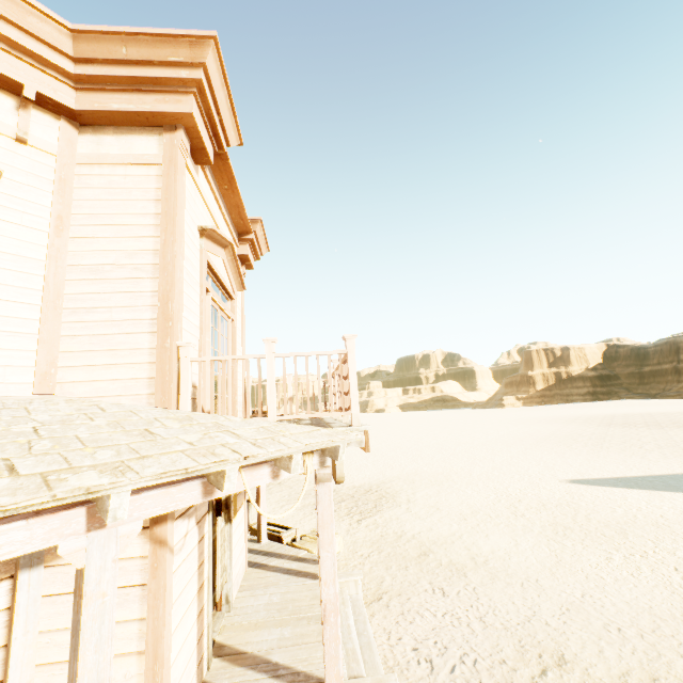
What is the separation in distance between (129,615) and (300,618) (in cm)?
312

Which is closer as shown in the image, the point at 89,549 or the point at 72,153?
the point at 89,549

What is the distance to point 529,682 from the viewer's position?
4426 millimetres

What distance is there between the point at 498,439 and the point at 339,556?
24.8 m

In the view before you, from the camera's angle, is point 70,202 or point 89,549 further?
point 70,202

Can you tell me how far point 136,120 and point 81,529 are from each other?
174 inches

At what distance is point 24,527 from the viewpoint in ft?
5.94

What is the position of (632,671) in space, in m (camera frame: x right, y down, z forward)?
(3.82, 4.34, 4.49)

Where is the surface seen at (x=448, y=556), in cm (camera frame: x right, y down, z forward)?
(255, 511, 811)

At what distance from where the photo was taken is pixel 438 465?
19.2 meters

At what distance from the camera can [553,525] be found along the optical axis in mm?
9562

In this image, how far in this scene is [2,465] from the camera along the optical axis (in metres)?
1.91

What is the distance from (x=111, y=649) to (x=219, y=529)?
3.62m

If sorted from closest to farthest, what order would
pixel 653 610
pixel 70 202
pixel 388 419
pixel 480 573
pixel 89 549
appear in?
pixel 89 549, pixel 70 202, pixel 653 610, pixel 480 573, pixel 388 419

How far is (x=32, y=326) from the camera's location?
3488mm

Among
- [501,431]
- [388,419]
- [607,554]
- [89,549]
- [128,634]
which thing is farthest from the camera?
[388,419]

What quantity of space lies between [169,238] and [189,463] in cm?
278

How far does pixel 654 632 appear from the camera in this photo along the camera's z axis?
518 centimetres

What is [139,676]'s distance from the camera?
124 inches

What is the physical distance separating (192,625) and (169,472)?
320cm

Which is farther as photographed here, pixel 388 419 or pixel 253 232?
pixel 388 419

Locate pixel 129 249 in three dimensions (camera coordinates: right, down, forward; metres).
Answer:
(-2.42, -1.05, 3.89)

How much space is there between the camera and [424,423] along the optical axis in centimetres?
5569
